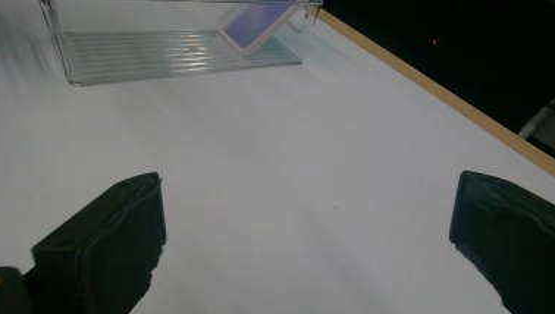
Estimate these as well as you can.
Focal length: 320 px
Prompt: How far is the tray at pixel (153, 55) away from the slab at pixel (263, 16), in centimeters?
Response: Just about 13.0 cm.

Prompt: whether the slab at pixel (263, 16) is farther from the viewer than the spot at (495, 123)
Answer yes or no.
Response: no

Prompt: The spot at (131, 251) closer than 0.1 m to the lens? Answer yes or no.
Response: yes

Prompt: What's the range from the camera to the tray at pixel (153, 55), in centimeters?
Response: It's roughly 32.7 cm from the lens.

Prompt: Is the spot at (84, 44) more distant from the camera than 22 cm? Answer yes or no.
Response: yes

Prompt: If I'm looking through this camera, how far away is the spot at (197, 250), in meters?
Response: About 0.185 m.

